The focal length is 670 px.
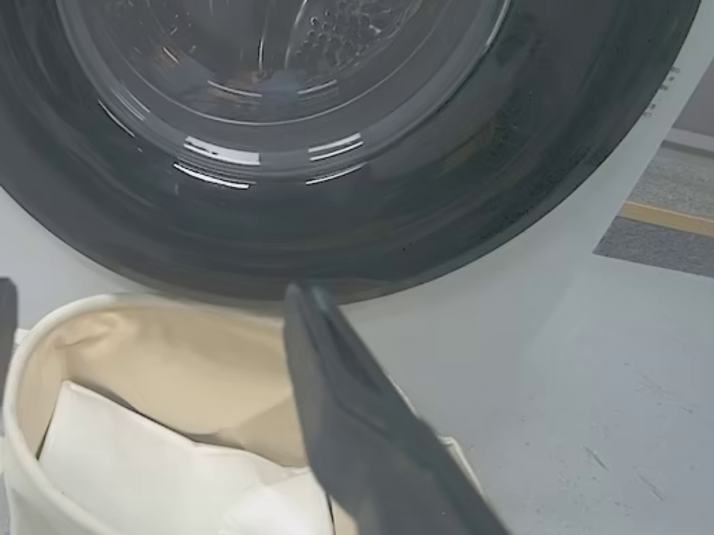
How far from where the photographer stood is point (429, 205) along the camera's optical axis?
0.506m

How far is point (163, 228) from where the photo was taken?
0.489 metres

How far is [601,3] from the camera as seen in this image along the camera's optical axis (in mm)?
434

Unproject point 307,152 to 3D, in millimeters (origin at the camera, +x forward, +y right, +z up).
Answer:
(531, -38, 91)

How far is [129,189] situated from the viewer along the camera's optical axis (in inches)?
18.54

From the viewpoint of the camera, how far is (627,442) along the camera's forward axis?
931 millimetres

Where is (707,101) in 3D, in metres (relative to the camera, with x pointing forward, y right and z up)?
(1.557, 0.697, 0.343)

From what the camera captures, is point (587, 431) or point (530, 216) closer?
point (530, 216)

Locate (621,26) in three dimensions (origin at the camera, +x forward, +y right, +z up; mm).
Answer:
(440, 154, 144)

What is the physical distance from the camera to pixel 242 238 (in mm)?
505

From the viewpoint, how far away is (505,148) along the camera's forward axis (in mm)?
484

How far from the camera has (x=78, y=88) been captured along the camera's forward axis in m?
0.450

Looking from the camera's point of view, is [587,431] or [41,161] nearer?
[41,161]

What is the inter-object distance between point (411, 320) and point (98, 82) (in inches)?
13.11

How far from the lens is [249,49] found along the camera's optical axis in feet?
1.590

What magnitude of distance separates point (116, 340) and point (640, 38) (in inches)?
17.06

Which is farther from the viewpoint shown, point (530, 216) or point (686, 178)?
point (686, 178)

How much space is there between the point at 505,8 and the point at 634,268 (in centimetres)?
93.3

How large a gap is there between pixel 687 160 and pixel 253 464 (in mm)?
1172

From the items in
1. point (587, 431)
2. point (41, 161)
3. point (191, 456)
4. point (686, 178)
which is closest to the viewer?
point (41, 161)

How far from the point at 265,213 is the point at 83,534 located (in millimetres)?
253

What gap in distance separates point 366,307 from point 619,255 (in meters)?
0.855

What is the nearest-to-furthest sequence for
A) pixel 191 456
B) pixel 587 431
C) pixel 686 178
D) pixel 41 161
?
pixel 41 161 < pixel 191 456 < pixel 587 431 < pixel 686 178
